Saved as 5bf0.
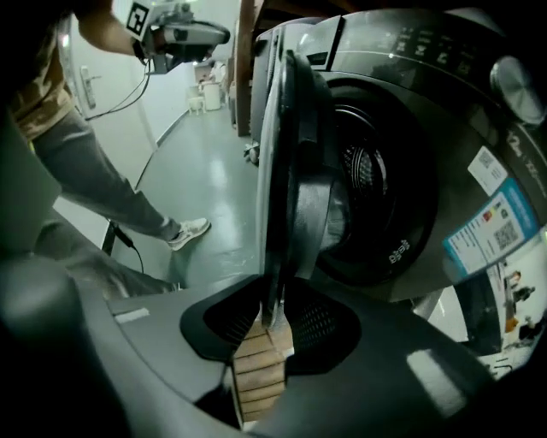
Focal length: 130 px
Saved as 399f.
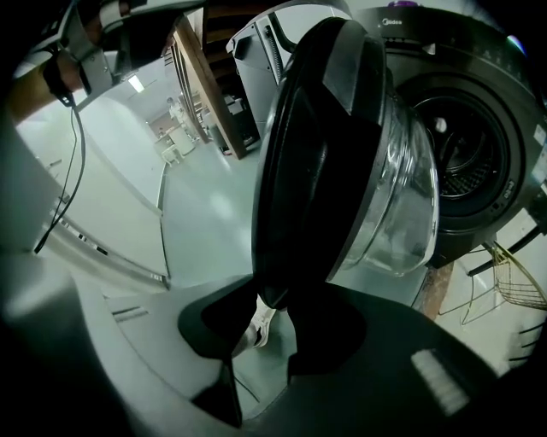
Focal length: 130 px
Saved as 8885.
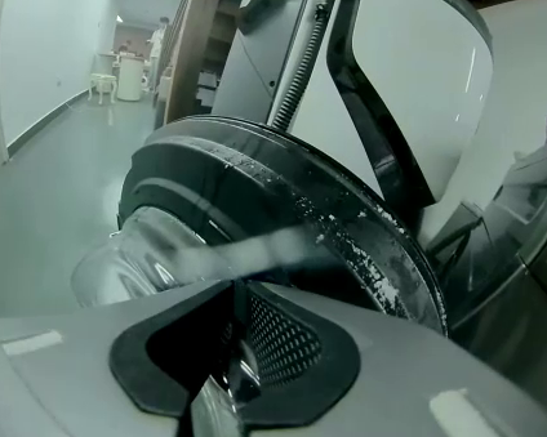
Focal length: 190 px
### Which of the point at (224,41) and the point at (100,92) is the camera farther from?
the point at (100,92)

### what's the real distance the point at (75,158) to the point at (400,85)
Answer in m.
1.721 m

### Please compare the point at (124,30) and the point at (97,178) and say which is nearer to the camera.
the point at (97,178)

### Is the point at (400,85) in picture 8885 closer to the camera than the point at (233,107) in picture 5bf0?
yes

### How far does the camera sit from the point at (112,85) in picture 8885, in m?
1.841 m

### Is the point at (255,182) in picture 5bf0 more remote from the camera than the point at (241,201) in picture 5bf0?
yes

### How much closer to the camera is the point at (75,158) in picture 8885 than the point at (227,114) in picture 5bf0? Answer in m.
1.502 m

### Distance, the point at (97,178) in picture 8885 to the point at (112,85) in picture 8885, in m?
2.278 m

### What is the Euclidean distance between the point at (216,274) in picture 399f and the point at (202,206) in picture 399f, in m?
0.699 m

